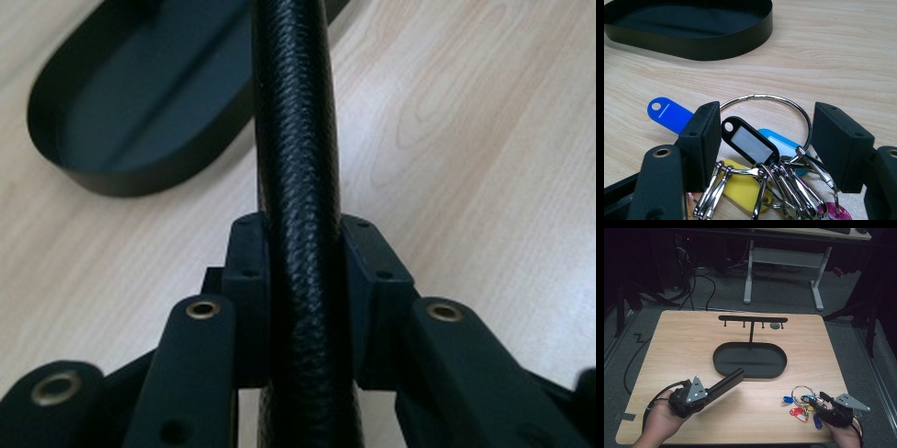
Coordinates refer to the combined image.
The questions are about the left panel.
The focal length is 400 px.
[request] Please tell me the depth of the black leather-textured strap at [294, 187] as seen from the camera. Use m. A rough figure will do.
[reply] 0.10 m.
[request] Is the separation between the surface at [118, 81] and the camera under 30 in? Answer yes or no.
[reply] Yes.
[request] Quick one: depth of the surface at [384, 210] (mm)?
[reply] 223 mm.
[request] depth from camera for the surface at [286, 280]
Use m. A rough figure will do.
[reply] 0.09 m.
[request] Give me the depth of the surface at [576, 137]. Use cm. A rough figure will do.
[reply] 23 cm.
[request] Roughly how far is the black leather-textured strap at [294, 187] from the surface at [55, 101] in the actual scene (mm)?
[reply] 265 mm.
